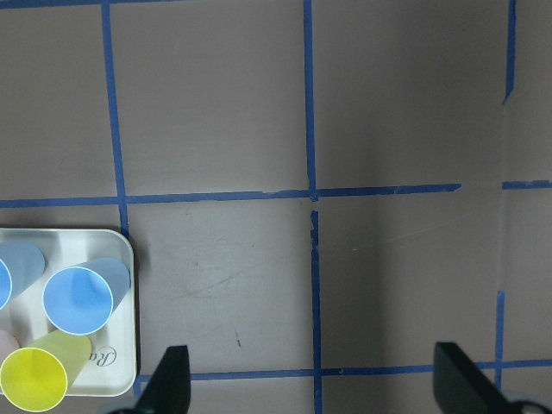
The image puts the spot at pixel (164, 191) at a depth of 49.8 centimetres.
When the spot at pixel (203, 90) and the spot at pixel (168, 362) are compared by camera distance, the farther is the spot at pixel (203, 90).
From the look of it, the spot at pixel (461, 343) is 52.4 centimetres from the camera.
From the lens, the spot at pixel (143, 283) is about 51.3 centimetres away.
